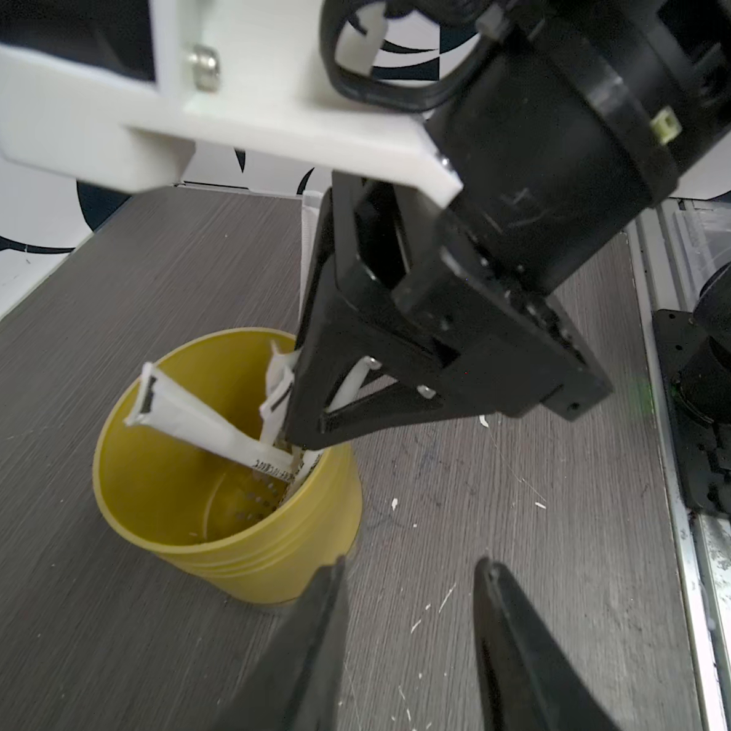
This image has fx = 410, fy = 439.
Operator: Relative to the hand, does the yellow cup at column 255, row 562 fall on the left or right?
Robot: left
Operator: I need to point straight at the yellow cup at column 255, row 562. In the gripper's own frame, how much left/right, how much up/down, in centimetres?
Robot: left: 7.0 cm / down: 8.2 cm
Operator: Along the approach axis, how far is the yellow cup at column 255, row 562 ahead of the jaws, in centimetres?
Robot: roughly 7.0 cm
